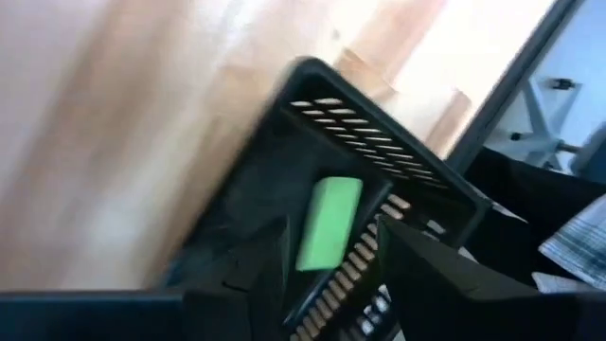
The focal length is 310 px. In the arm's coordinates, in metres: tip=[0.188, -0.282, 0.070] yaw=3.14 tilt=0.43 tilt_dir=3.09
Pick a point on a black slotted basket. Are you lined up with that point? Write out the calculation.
Black slotted basket: pixel (327, 135)
Where the gripper would land: (280, 175)
Error right in the picture ~ 0.025 m
Error up in the picture ~ 0.018 m
Picture right, in the arm's axes = (cos(yaw), sin(yaw)) = (cos(3.14), sin(3.14)) = (-1.000, 0.002)
Picture up, in the arm's axes = (-sin(yaw), cos(yaw)) = (-0.002, -1.000)
Move = error right * picture right + error up * picture up = 0.025 * (-1.000, 0.002) + 0.018 * (-0.002, -1.000) = (-0.025, -0.018) m
Target = tip + move = (0.188, -0.282) + (-0.025, -0.018) = (0.163, -0.300) m
Distance to move = sqrt((-0.025)**2 + (-0.018)**2) = 0.031 m
Lined up (within 0.02 m)? 0.031 >= 0.02, so no
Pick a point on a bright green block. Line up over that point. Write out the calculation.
Bright green block: pixel (335, 195)
Where the gripper would land: (280, 175)
Error right in the picture ~ 0.025 m
Error up in the picture ~ -0.011 m
Picture right, in the arm's axes = (cos(yaw), sin(yaw)) = (cos(3.14), sin(3.14)) = (-1.000, 0.002)
Picture up, in the arm's axes = (-sin(yaw), cos(yaw)) = (-0.002, -1.000)
Move = error right * picture right + error up * picture up = 0.025 * (-1.000, 0.002) + (-0.011) * (-0.002, -1.000) = (-0.025, 0.011) m
Target = tip + move = (0.188, -0.282) + (-0.025, 0.011) = (0.163, -0.271) m
Distance to move = sqrt((-0.025)**2 + 0.011**2) = 0.027 m
Lined up to begin with (within 0.02 m)? 0.027 >= 0.02, so no
